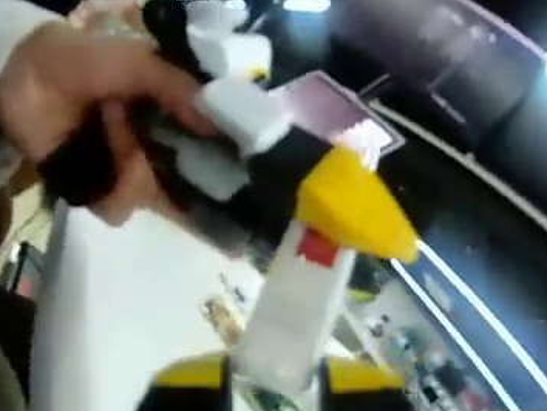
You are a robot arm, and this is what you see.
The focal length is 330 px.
Q1. Compare the spot at pixel (353, 394) with the spot at pixel (141, 261): which one is closer to the camera?
A1. spot at pixel (353, 394)

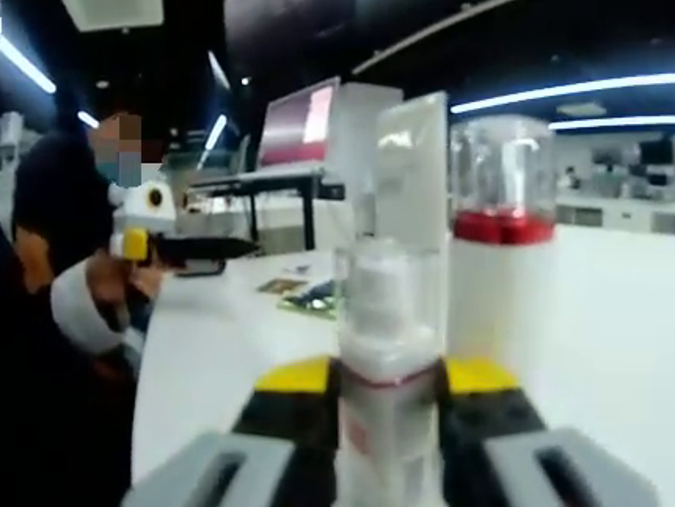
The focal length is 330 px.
Q2. Compare the spot at pixel (580, 305) with the spot at pixel (292, 225): which one is closer to the camera?
A2. spot at pixel (580, 305)

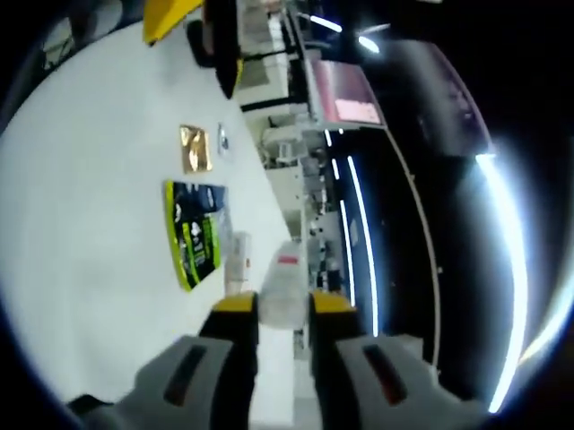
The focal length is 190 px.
Q3. Compare the spot at pixel (134, 232) with the spot at pixel (276, 309): which one is closer to the camera?
A3. spot at pixel (276, 309)

